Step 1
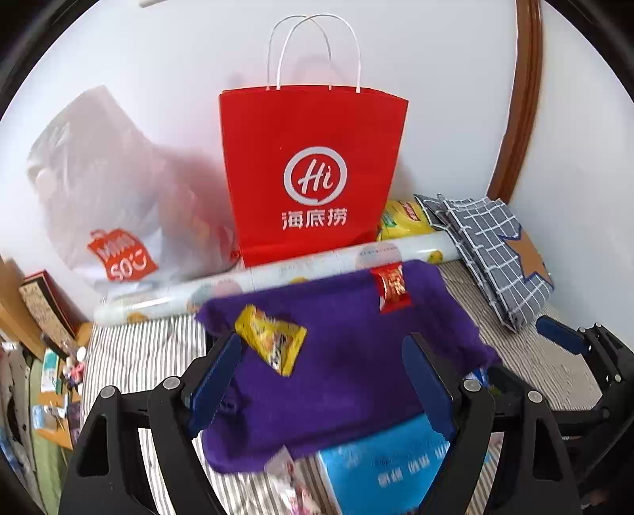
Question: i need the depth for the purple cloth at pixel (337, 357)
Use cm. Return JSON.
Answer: {"value_cm": 28.6}

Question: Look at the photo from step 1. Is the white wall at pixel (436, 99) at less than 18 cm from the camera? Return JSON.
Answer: {"value": false}

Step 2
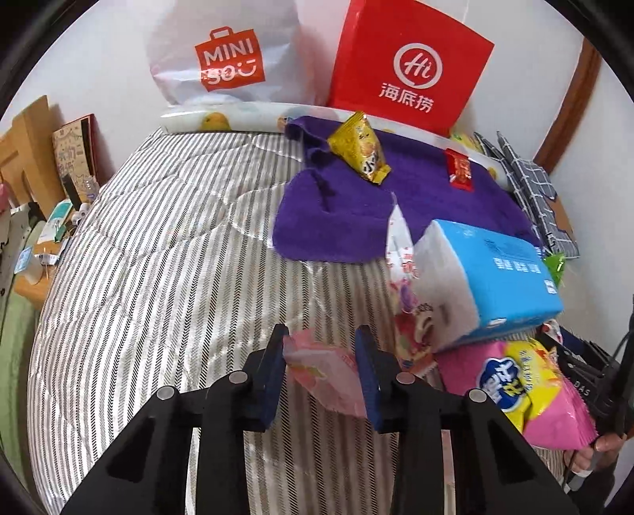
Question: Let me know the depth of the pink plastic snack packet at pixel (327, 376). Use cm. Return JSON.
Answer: {"value_cm": 11.6}

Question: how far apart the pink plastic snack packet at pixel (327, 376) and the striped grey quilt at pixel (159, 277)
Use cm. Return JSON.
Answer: {"value_cm": 13.7}

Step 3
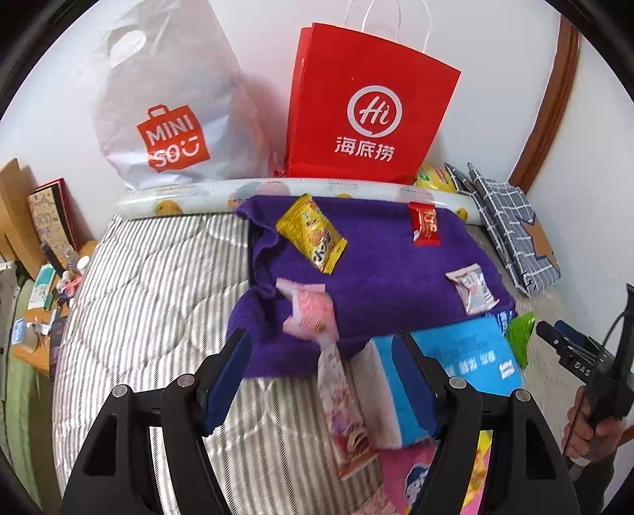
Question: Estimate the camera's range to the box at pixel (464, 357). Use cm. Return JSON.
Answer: {"value_cm": 16.9}

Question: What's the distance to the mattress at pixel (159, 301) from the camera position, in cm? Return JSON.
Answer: {"value_cm": 21.6}

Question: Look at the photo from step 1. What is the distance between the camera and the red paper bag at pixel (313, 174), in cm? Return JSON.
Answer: {"value_cm": 29.6}

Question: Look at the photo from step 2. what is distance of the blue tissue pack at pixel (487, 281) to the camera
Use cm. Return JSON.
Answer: {"value_cm": 13.2}

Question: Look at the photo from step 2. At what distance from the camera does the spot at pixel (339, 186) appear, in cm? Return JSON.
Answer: {"value_cm": 24.6}

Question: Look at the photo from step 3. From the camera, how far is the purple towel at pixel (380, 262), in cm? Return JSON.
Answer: {"value_cm": 30.5}

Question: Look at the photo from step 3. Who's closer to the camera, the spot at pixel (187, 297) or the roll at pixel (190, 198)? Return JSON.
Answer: {"value": "spot at pixel (187, 297)"}

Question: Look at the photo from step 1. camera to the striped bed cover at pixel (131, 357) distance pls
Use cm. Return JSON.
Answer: {"value_cm": 25.0}

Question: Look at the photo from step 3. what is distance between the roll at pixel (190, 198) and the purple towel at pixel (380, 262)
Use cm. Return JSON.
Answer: {"value_cm": 26.3}

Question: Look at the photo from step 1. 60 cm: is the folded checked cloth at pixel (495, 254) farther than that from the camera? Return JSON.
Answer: {"value": false}

